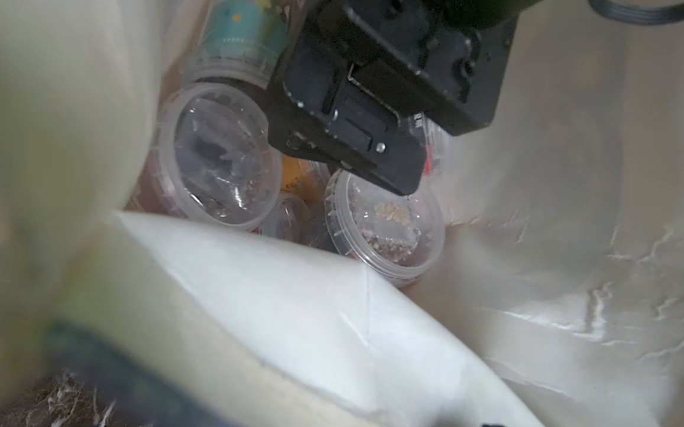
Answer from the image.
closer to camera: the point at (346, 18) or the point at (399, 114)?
point at (346, 18)
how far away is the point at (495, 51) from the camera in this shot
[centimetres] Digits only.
13.9
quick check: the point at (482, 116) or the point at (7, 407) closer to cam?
point at (482, 116)
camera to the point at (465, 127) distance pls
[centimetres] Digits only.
13.7
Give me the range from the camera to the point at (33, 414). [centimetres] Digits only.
25.8
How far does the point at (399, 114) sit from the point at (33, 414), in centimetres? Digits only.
31.9
